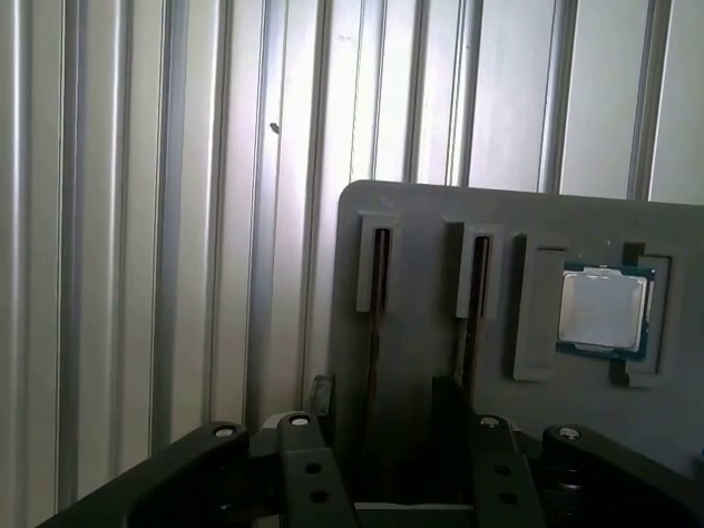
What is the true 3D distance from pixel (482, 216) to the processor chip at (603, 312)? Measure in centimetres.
6.1 cm

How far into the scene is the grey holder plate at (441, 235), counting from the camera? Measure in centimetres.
17.6 cm

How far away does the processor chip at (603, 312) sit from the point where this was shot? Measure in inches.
6.8 in

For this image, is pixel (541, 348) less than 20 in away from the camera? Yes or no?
yes

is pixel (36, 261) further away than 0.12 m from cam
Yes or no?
yes

